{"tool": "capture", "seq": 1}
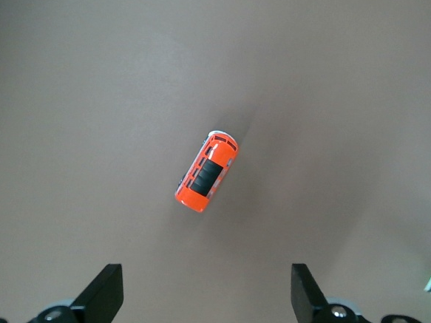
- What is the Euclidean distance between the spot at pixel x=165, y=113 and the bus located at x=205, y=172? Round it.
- 11 centimetres
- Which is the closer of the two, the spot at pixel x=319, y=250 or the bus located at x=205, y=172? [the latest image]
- the bus located at x=205, y=172
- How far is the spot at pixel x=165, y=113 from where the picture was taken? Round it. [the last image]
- 44 centimetres
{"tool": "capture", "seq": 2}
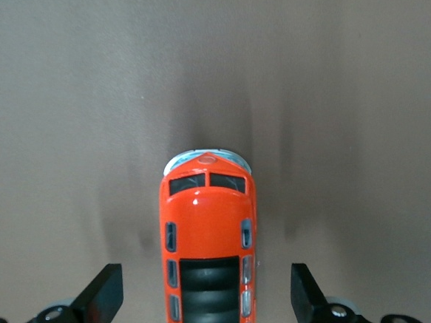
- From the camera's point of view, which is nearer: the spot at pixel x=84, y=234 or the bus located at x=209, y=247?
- the bus located at x=209, y=247
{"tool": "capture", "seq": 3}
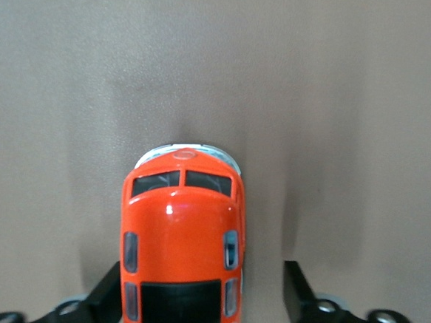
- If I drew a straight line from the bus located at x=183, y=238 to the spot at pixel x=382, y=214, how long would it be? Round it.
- 12 centimetres
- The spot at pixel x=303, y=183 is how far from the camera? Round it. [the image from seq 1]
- 48 centimetres
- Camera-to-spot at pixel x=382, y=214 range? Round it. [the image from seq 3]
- 15 centimetres
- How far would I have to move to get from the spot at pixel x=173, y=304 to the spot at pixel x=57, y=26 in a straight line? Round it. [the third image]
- 13 centimetres
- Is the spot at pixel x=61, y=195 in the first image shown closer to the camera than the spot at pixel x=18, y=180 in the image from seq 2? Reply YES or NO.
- NO
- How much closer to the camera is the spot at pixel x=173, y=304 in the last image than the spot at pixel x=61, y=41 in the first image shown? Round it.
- 31 centimetres
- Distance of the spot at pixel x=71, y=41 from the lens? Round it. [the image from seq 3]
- 14 centimetres
